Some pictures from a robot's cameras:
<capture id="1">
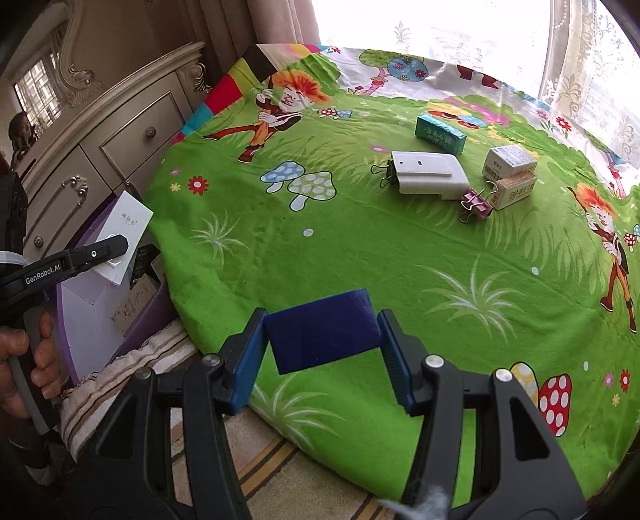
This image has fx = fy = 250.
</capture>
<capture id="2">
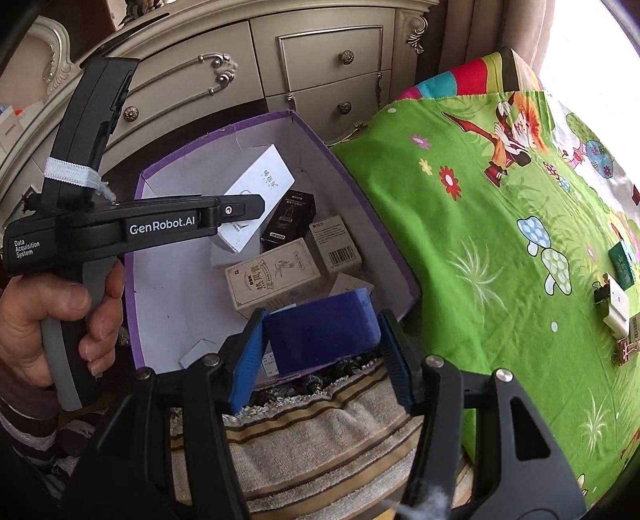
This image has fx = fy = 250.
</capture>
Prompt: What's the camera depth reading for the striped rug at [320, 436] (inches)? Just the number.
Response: 4.2

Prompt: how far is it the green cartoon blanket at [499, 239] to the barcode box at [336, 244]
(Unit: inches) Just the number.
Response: 6.9

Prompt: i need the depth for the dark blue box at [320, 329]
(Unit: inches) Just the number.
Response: 3.9

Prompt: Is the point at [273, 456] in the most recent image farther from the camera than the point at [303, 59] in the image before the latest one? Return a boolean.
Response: False

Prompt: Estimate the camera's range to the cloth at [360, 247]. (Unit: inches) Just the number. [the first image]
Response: 8.6

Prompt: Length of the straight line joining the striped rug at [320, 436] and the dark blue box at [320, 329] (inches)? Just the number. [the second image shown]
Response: 2.7

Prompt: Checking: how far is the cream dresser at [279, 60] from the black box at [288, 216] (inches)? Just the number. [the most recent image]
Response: 10.3

